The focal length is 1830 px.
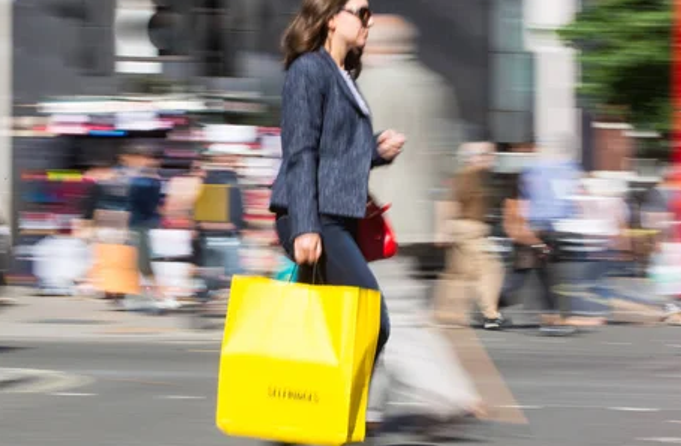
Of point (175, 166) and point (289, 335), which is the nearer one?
point (289, 335)

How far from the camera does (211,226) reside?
1679 centimetres

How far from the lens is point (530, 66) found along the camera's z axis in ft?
127

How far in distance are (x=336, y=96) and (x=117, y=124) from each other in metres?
20.7

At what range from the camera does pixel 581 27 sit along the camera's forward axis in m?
32.7

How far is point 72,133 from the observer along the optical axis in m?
26.4

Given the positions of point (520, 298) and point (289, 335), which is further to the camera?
point (520, 298)

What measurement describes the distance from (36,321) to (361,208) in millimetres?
11069

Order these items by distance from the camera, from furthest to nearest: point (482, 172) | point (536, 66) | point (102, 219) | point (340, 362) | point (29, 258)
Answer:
point (536, 66), point (29, 258), point (102, 219), point (482, 172), point (340, 362)

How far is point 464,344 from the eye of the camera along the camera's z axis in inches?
550

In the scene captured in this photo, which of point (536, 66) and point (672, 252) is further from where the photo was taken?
point (536, 66)

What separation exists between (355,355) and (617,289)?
11.6m

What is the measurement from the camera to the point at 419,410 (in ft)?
23.3

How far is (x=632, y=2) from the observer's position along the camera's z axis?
32302 mm

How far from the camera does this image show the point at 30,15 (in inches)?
1228

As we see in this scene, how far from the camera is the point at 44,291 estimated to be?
2093cm

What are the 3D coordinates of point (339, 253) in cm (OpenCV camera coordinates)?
(0, 10, 590)

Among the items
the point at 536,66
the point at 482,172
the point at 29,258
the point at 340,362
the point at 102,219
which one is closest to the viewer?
the point at 340,362

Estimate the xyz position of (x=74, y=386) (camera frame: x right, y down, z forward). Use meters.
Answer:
(-1.39, 0.86, 9.57)

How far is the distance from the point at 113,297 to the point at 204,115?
875 cm

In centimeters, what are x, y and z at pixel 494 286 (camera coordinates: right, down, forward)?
(127, 53, 1520)

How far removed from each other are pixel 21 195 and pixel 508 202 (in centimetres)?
1222

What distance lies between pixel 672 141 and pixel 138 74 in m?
9.92
